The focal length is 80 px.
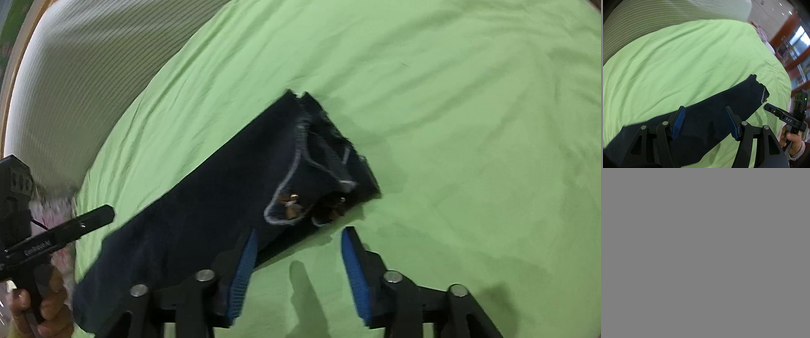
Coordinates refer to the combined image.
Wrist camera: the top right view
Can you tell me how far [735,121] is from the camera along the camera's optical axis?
0.077 meters

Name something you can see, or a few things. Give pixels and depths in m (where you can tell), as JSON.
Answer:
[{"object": "green bed sheet", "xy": [687, 58], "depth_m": 0.254}, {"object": "white ribbed headboard", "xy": [654, 19]}]

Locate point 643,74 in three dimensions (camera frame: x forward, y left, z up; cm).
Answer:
(19.9, 20.2, 4.0)

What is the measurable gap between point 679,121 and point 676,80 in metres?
0.146

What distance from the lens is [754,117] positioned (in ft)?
0.732

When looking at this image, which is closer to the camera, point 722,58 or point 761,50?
point 722,58

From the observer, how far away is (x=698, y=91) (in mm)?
213

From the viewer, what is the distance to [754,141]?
18.6 centimetres

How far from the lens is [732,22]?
0.435m

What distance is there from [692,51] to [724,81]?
15.9cm

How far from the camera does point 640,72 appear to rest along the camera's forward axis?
0.196m

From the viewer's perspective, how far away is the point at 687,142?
14.5 cm

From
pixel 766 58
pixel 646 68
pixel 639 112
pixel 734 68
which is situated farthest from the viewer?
pixel 766 58

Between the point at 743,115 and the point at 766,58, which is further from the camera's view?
the point at 766,58

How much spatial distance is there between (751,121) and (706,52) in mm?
299

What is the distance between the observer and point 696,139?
15.3cm

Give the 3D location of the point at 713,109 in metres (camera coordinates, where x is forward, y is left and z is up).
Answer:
(0.191, -0.020, -0.057)

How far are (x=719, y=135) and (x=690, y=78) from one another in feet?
0.569
